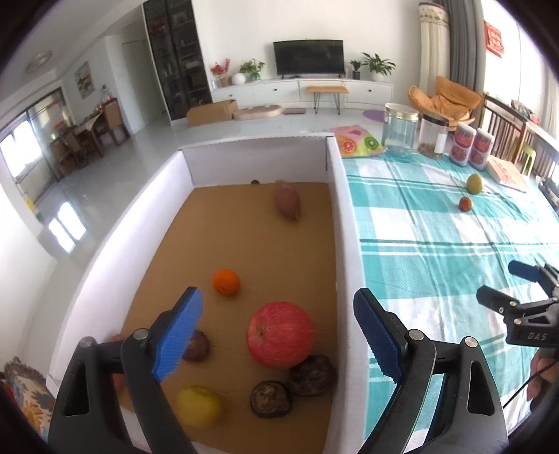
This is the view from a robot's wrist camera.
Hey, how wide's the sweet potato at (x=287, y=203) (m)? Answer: Best guess: 0.043 metres.
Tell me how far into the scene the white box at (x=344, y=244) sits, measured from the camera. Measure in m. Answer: Roughly 0.180 metres from the viewpoint.
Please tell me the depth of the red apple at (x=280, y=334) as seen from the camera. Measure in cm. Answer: The red apple at (x=280, y=334) sits about 16.3 centimetres away.
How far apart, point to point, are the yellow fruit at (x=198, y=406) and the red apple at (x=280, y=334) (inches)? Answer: It comes to 4.2 inches.
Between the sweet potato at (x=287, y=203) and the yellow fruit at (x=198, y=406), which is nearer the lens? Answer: Should be the yellow fruit.
